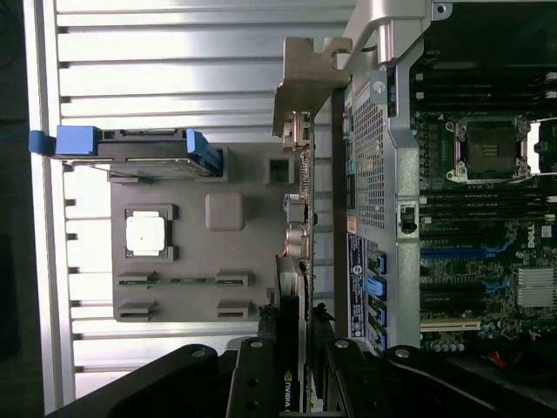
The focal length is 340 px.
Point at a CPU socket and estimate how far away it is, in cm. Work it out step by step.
Position in the image: (490, 144)
Edges: (454, 151), (526, 149)
Span in the image = √((526 − 454)² + (151 − 149)²) = 72 px
Real span ≈ 8.2 cm
Distance from the camera = focal length × real span ÷ span in the image = 340 × 8.2 ÷ 72 = 38.7 cm
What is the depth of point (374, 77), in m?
0.249
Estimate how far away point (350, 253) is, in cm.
39.0
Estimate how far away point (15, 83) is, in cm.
127.1
